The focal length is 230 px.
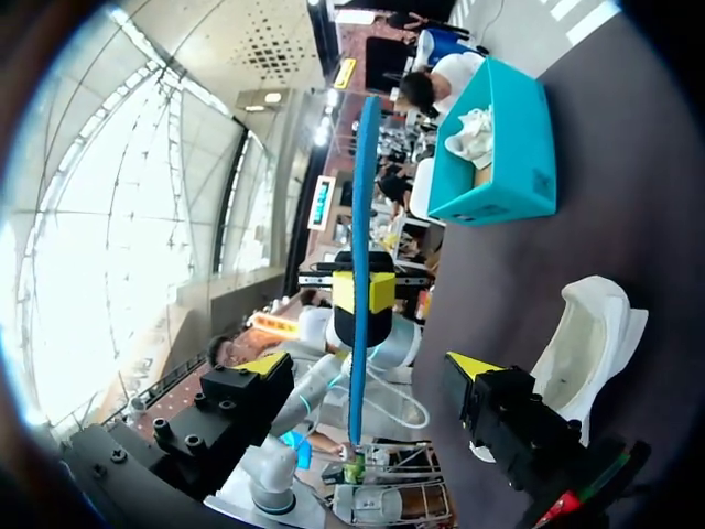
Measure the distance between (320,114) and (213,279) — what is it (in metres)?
5.331

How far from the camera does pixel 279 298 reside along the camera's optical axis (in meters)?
7.116

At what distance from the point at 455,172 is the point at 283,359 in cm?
69.0

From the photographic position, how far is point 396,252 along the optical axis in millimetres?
2612

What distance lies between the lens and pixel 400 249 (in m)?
2.869

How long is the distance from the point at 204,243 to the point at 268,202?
232.1 centimetres

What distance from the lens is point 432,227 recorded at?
2.449 metres

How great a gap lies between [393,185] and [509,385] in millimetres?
3006

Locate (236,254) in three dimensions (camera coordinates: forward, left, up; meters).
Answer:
(5.651, 3.628, 0.472)

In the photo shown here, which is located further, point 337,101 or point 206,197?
point 337,101

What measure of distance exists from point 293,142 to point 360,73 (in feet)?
9.007

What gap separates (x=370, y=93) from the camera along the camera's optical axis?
15.619 feet

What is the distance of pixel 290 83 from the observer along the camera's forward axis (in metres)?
4.478

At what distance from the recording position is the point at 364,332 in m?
0.127

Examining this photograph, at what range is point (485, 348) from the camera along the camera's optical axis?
17.57 inches

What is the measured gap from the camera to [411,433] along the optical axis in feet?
2.641

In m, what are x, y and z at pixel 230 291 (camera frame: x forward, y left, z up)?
(5.419, 3.670, -0.542)

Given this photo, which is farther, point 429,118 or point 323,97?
point 323,97

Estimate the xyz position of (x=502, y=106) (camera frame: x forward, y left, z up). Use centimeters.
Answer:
(26.0, -22.0, 27.0)

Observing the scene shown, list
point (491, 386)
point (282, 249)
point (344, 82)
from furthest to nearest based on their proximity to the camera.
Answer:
point (282, 249) → point (344, 82) → point (491, 386)

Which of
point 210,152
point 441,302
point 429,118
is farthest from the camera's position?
point 210,152

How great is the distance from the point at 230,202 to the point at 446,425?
632.1 centimetres

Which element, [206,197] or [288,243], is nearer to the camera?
[206,197]
